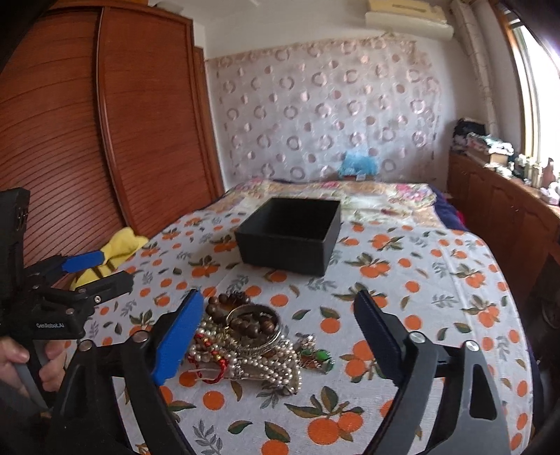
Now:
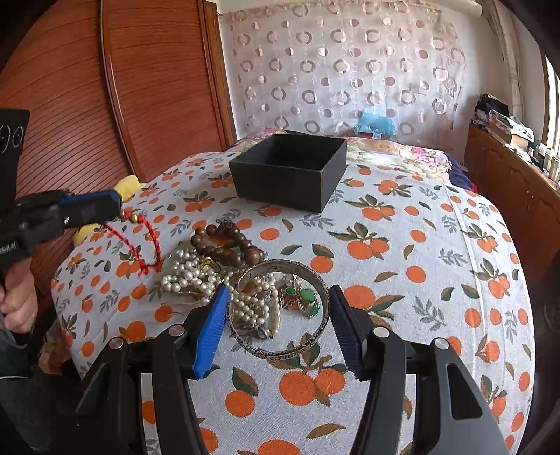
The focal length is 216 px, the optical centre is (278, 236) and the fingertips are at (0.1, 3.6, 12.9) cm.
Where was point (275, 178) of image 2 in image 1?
[279, 248]
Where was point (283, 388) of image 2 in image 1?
[311, 433]
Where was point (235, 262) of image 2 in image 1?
[253, 333]
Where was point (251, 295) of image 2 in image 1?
[273, 360]
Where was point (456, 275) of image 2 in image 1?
[448, 316]
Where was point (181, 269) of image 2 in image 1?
[204, 340]
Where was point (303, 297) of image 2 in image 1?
[318, 356]
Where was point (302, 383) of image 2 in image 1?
[327, 426]
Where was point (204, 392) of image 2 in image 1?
[241, 444]
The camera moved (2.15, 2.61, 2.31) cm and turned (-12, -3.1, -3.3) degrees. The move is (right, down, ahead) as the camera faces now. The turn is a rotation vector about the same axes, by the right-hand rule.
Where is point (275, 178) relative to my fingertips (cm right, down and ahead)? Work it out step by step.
Match in image 1: (279, 248)
Lens distortion: small
With the camera's turn undone = (279, 248) rotated by (12, 3.1, 3.3) degrees = (291, 203)
Shift in y = 203 - 178 = 25 px
Pixels from centre = 203 - 236 = -33 px
Depth = (focal length × move down - pixels from centre × move ahead) / shift = (216 × 2.61 - (-33) × 2.31) / 25 = (563.76 - (-76.23)) / 25 = 639.99 / 25 = 25.6 cm
Right of the camera = (x - centre x) × depth / focal length = (275 - 278) × 25.6 / 216 = -0.4 cm
Down from the camera = (y - centre y) × depth / focal length = (178 - 236) × 25.6 / 216 = -6.9 cm
From the fingertips = (right, down, depth) - fingertips = (-0.4, -6.9, 25.6) - (0.1, 3.6, 12.9) = (-0.5, -10.5, 12.7) cm
Would the fingertips close on that exact spot? no
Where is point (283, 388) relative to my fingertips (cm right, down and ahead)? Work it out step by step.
Match in image 1: (311, 433)
Lens distortion: too large to triangulate
Depth by eye ≈ 12.1 cm
Right of the camera ≈ 0.3 cm
Down from the camera ≈ 10.4 cm
From the fingertips = (right, down, depth) - fingertips = (0.3, 10.4, 12.1) - (0.1, 3.6, 12.9) = (0.2, 6.8, -0.8) cm
Would the fingertips close on that exact spot? no
